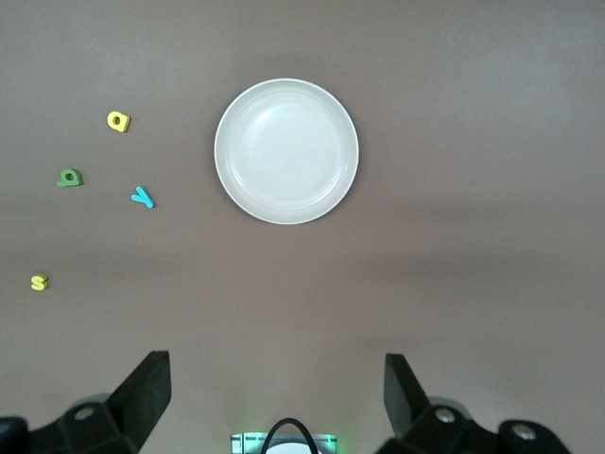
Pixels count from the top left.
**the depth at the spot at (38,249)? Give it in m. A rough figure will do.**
0.57 m.

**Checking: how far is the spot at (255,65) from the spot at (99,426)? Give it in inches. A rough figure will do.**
19 in.

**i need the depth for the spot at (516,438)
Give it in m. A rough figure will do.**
0.09 m.

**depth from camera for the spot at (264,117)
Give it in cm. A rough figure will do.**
51 cm.

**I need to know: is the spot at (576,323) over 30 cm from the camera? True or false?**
True.

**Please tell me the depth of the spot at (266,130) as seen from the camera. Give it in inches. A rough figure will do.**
20 in.

